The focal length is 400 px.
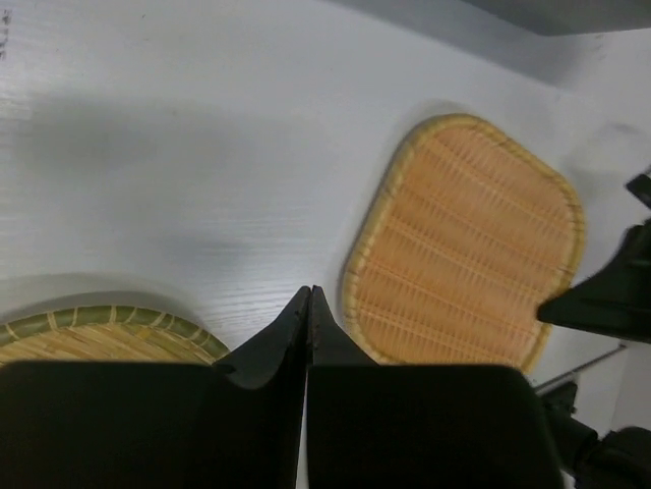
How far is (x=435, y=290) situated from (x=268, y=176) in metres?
0.168

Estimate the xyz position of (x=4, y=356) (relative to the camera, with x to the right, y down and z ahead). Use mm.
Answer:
(-135, 45, 166)

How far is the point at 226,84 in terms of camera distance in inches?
8.15

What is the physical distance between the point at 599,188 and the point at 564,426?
28.9 cm

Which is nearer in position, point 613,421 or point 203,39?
point 203,39

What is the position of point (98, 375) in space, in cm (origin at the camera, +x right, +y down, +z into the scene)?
(-1.9, 1.1, 3.3)

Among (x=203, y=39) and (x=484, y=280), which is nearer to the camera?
(x=203, y=39)

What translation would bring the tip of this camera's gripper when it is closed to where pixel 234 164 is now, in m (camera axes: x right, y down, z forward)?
(-0.044, -0.063, 0.070)

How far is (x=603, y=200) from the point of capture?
1.606 ft

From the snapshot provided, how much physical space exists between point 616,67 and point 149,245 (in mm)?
508

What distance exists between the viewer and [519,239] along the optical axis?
0.364 meters

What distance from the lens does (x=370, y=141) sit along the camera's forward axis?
268 millimetres

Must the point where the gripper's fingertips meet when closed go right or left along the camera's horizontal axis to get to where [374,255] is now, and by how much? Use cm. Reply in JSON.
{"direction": "right", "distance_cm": 4.0}

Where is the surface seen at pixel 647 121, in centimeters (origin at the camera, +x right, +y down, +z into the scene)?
(41.5, -16.3, 51.0)

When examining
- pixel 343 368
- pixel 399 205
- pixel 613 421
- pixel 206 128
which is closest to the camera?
pixel 343 368

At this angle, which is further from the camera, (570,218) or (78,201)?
(570,218)

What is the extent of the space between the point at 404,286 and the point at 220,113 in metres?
0.177

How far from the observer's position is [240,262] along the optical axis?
235 millimetres

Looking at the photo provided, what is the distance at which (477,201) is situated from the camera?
1.057 ft

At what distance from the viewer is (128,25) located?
6.98 inches

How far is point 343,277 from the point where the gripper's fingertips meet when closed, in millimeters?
133

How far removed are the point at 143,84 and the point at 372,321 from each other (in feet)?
0.675

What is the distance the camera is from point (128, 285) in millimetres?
203

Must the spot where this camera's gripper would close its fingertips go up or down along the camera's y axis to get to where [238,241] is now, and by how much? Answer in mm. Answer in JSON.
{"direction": "up", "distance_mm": 20}

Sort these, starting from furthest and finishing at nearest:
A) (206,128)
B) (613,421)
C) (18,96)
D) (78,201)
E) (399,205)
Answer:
1. (613,421)
2. (399,205)
3. (206,128)
4. (78,201)
5. (18,96)

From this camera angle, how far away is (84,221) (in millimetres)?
186

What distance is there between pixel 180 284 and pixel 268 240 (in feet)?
0.184
